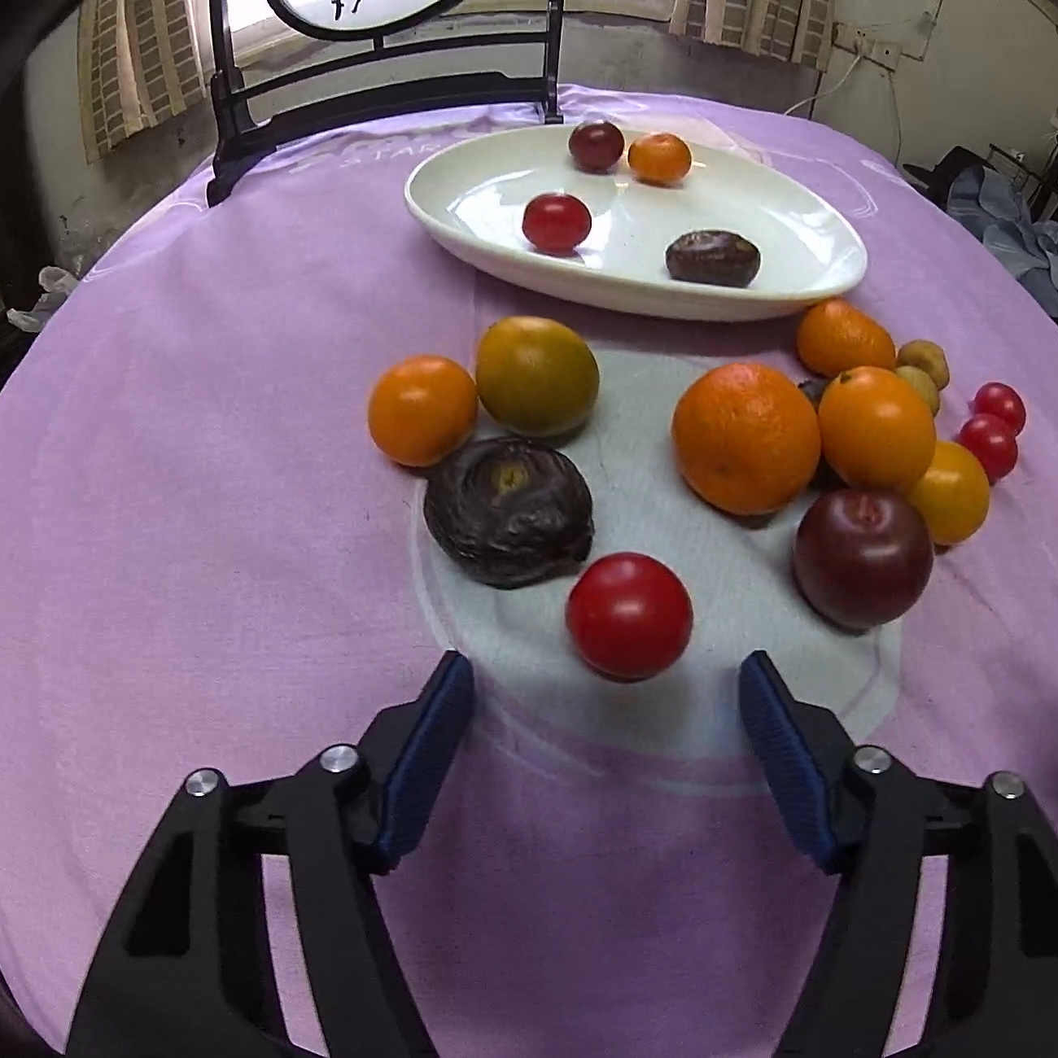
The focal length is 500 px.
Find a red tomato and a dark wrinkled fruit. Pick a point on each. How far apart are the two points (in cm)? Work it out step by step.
Red tomato: pixel (627, 611), depth ≈ 11.1 cm
Dark wrinkled fruit: pixel (509, 509), depth ≈ 12.6 cm
Gap in the image plane ≈ 3.8 cm
Depth gap = 12.6 - 11.1 = 1.5 cm
Straight-line distance = sqrt(gap in the image plane^2 + depth gap^2) = sqrt(3.8^2 + 1.5^2) = 4.1 cm
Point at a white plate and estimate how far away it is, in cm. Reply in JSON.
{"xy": [469, 192], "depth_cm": 23.9}
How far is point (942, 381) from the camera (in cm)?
19.1
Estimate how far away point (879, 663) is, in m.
0.132
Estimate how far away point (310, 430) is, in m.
0.157
